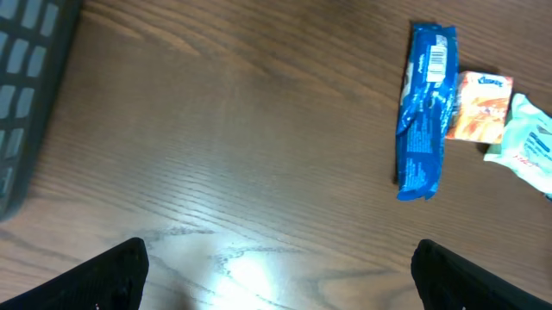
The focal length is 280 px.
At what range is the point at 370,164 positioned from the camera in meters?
0.325

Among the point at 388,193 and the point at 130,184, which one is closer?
the point at 130,184

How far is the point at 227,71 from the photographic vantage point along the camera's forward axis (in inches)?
11.75

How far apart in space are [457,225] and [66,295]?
0.393 m

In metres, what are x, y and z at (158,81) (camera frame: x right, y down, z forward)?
(-0.127, -0.078, 0.293)

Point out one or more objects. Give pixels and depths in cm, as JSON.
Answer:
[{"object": "mint-green pack", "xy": [530, 146], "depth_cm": 30.6}, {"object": "blue packet", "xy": [422, 116], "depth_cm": 30.1}, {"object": "orange pack", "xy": [479, 107], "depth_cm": 29.8}]

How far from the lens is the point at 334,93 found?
31.2cm

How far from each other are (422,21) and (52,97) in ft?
1.313

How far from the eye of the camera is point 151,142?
29.9cm

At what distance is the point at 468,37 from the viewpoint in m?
0.319

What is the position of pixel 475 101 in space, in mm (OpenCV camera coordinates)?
(211, -59, 298)

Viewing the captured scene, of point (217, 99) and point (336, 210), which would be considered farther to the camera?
point (336, 210)

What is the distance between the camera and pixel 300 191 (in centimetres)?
32.0

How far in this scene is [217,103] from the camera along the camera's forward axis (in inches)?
11.85

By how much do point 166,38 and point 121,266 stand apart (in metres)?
0.267

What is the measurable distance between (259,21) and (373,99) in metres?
0.152

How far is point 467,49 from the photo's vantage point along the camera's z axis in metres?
0.320
